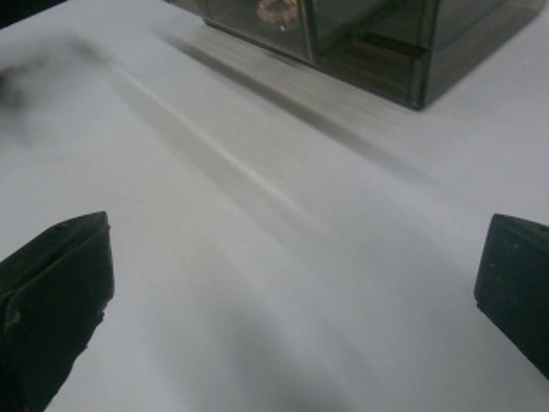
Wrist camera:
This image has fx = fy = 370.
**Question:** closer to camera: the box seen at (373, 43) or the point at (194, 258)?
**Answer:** the point at (194, 258)

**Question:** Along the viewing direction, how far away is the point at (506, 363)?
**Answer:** Its depth is about 13.6 centimetres.

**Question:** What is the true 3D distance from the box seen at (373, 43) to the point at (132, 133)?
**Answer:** It's about 16.9 centimetres.

